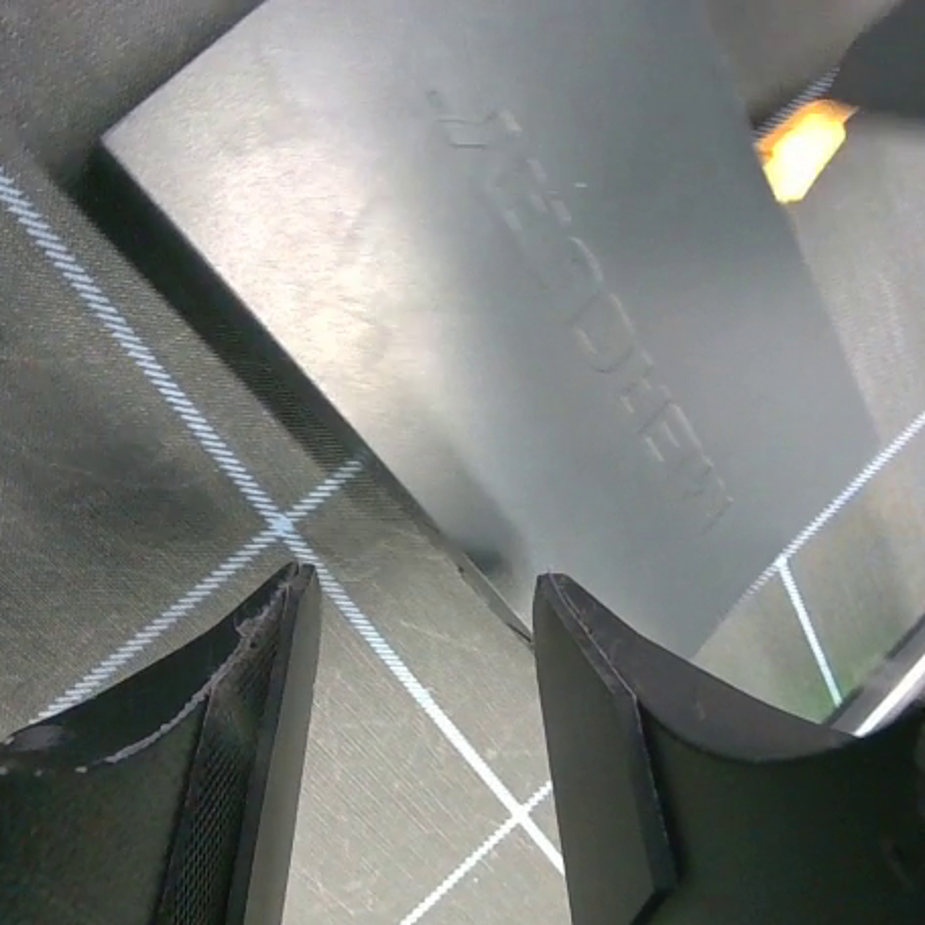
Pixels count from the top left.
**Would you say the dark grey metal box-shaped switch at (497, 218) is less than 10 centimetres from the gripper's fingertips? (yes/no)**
yes

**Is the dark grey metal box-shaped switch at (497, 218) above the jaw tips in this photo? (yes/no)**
yes

